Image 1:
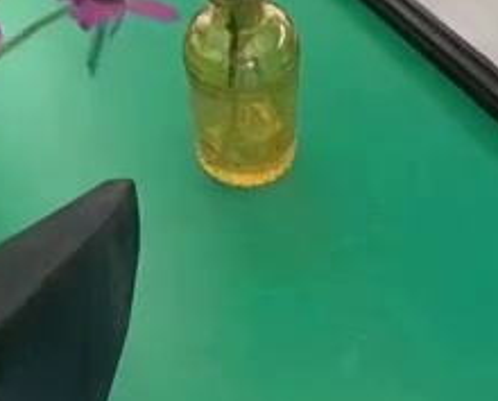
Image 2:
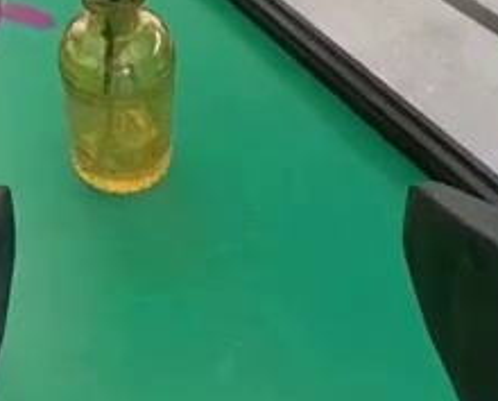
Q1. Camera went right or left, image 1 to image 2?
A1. right

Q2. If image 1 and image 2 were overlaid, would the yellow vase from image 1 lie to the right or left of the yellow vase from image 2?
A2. right

